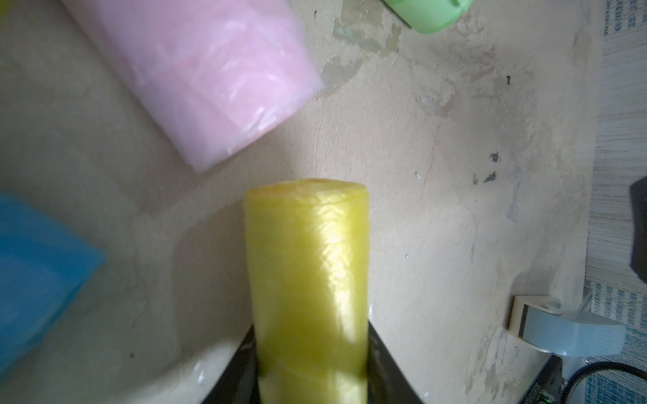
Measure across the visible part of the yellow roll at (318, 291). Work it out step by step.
Actual size ≈ 3.6 cm
Opposite edges: (251, 291), (367, 291)
Size in the image = 367 − 251 = 116 px
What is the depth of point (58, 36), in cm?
6.7
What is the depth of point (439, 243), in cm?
17.2
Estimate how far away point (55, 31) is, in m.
0.066
